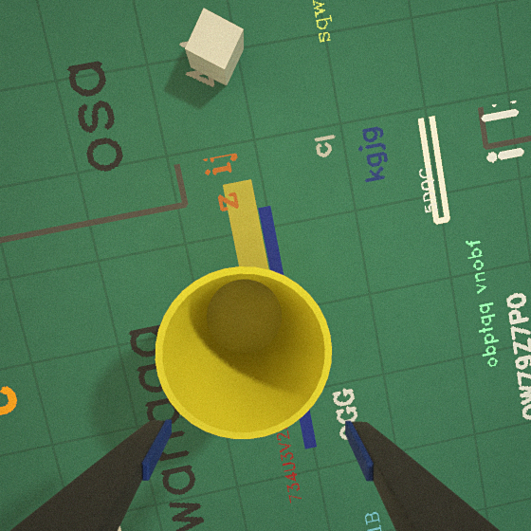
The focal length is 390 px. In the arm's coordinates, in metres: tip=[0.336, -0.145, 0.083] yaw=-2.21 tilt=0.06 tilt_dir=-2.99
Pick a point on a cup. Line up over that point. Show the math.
Cup: pixel (243, 353)
Where the gripper would land: (251, 332)
Gap right in the picture ≈ -0.005 m
Gap up in the picture ≈ -0.013 m
Picture right, in the arm's axes = (cos(yaw), sin(yaw)) = (cos(-2.21), sin(-2.21)) = (-0.597, -0.803)
Picture up, in the arm's axes = (-sin(yaw), cos(yaw)) = (0.803, -0.597)
Move = gap right · picture right + gap up · picture up = -0.005 · (-0.597, -0.803) + (-0.013) · (0.803, -0.597) = (-0.007, 0.012) m
Target = tip + move = (0.336, -0.145) + (-0.007, 0.012) = (0.329, -0.133) m
Distance to move = √((-0.007)² + 0.012²) = 0.014 m
Lined up to begin with (within 0.02 m)? 0.014 < 0.02, so yes
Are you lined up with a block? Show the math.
Block: pixel (215, 46)
Where the gripper would land: (251, 332)
Gap right in the picture ≈ -0.021 m
Gap up in the picture ≈ 0.160 m
Picture right, in the arm's axes = (cos(yaw), sin(yaw)) = (cos(-2.21), sin(-2.21)) = (-0.597, -0.803)
Picture up, in the arm's axes = (-sin(yaw), cos(yaw)) = (0.803, -0.597)
Move = gap right · picture right + gap up · picture up = -0.021 · (-0.597, -0.803) + 0.160 · (0.803, -0.597) = (0.141, -0.079) m
Target = tip + move = (0.336, -0.145) + (0.141, -0.079) = (0.477, -0.224) m
Distance to move = √(0.141² + (-0.079)²) = 0.162 m
Lined up (within 0.02 m)? 0.162 ≥ 0.02, so no
